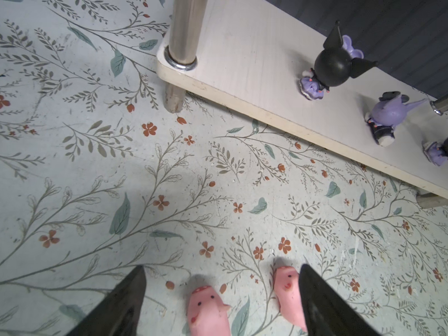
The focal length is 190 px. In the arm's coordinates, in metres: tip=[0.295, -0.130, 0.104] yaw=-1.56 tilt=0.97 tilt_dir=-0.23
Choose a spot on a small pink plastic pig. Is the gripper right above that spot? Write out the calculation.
Small pink plastic pig: pixel (207, 309)
Spot straight below the gripper: (186, 273)
Gap right in the picture ≈ 0.014 m
Gap up in the picture ≈ -0.023 m
Picture right, in the arm's axes = (cos(yaw), sin(yaw)) = (cos(-1.56), sin(-1.56)) = (0.011, -1.000)
Picture up, in the arm's axes = (-sin(yaw), cos(yaw)) = (1.000, 0.011)
Move = gap right · picture right + gap up · picture up = 0.014 · (0.011, -1.000) + (-0.023) · (1.000, 0.011) = (-0.023, -0.014) m
Goal = tip + move = (0.295, -0.130) + (-0.023, -0.014) = (0.272, -0.144) m
Distance to move = √((-0.023)² + (-0.014)²) = 0.027 m
Lined up (within 0.02 m)? 0.027 ≥ 0.02, so no
